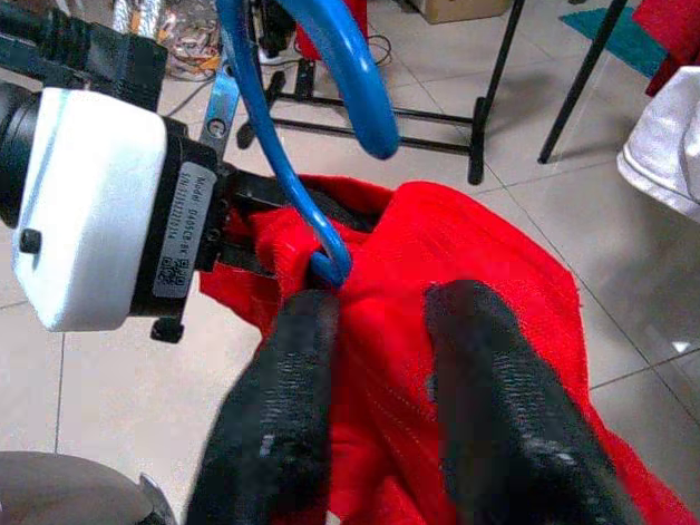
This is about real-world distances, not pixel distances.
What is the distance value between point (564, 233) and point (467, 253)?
975mm

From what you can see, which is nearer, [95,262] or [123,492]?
[95,262]

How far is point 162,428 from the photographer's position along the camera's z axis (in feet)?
2.676

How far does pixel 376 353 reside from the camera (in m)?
0.103

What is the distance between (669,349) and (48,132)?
1082 millimetres

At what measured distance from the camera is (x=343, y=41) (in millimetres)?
64

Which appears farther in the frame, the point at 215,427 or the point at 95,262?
the point at 95,262

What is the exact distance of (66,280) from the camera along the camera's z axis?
0.294 feet

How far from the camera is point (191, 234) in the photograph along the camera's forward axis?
118 millimetres

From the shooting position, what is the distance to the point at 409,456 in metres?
0.105

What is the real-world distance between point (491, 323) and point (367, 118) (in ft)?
0.129

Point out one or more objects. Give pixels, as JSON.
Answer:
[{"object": "blue hanger", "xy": [279, 161]}]

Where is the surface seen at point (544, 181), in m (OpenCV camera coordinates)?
(0.465, -0.194, 1.062)

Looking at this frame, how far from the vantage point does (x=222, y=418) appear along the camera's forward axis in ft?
0.201

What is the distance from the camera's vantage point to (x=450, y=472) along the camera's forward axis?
0.221ft

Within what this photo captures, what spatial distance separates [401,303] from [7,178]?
9.8 centimetres

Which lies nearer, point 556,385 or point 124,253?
point 556,385

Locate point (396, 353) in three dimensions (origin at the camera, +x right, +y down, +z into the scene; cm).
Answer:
(1.0, 2.1, 10.1)
